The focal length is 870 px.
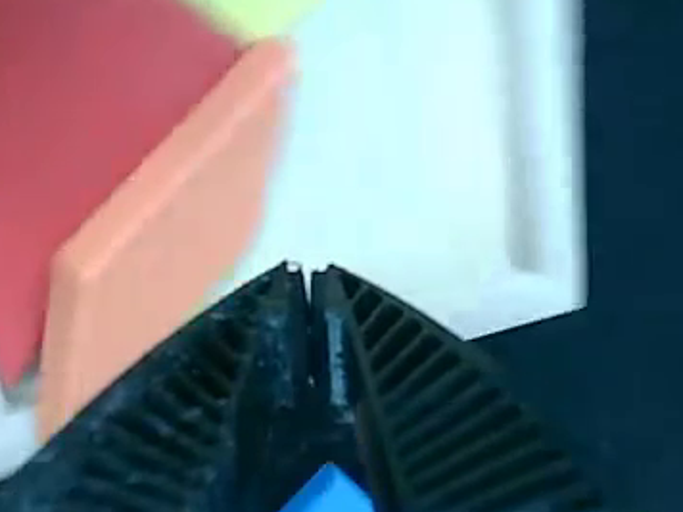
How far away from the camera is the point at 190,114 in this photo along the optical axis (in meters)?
0.151

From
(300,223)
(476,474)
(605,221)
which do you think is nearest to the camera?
(476,474)

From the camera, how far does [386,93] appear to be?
0.169 meters

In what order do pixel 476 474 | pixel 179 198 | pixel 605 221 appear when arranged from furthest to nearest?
pixel 605 221 → pixel 179 198 → pixel 476 474

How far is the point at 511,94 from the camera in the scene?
0.584 feet

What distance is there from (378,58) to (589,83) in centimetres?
5.0

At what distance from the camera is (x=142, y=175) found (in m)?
0.149

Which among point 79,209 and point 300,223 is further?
point 300,223

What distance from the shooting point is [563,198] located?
0.617 ft

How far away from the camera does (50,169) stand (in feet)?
0.478

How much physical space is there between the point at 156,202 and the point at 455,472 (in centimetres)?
7.5

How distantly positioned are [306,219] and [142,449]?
82 mm

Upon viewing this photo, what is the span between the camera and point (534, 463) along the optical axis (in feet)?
0.305

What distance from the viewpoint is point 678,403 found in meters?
0.214

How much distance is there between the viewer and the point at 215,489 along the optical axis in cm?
9.4

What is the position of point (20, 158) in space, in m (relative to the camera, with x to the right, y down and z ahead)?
(-0.052, -0.016, 0.143)

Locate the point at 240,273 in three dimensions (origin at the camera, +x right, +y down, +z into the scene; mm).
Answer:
(-19, 3, 167)

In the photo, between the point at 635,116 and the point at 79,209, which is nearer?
the point at 79,209

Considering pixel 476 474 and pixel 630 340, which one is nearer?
pixel 476 474

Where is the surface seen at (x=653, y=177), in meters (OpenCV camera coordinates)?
(0.071, -0.018, 0.196)

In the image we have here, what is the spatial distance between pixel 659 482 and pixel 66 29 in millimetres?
172

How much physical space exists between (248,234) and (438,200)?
0.041 meters

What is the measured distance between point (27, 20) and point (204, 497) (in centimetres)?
8.5
